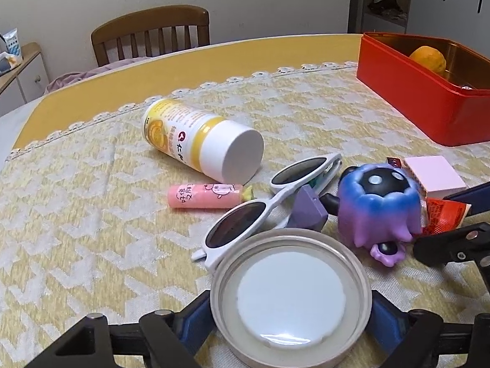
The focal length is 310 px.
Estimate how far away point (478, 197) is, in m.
0.183
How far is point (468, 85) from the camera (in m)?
0.393
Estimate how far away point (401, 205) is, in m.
0.158
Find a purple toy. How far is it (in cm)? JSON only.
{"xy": [376, 206], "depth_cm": 15.8}
